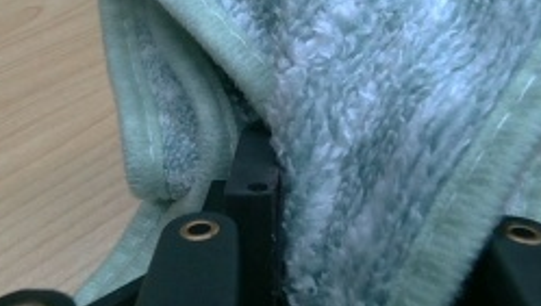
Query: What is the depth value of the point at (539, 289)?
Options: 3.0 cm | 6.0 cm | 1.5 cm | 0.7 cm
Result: 6.0 cm
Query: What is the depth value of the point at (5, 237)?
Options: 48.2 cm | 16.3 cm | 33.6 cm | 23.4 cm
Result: 16.3 cm
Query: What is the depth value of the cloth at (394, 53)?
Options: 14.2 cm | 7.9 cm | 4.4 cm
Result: 7.9 cm
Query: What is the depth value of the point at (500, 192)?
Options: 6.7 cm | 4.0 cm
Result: 6.7 cm
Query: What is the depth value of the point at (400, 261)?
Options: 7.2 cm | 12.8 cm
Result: 7.2 cm
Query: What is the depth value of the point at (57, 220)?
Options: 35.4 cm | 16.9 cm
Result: 16.9 cm
